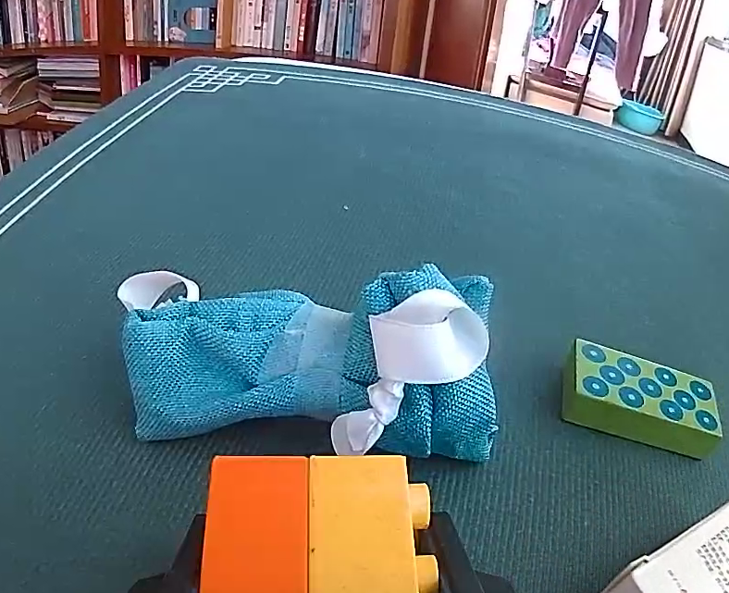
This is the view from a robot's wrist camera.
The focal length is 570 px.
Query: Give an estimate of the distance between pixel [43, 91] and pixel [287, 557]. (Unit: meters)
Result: A string stretched from pixel [43, 91] to pixel [287, 557] would measure 1.902 meters.
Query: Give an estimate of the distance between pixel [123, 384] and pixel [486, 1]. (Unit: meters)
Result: A string stretched from pixel [123, 384] to pixel [486, 1] would measure 1.311 meters.
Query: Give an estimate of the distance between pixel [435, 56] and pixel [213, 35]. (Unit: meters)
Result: A string stretched from pixel [435, 56] to pixel [213, 35] would measure 0.544 meters.
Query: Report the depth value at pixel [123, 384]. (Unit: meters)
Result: Measured from the camera, pixel [123, 384] is 0.175 meters away.
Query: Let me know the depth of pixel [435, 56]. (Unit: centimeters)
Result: Measured from the camera, pixel [435, 56] is 129.6 centimeters away.
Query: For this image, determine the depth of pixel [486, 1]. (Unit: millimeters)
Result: The distance between the lens and pixel [486, 1] is 1198 millimeters.
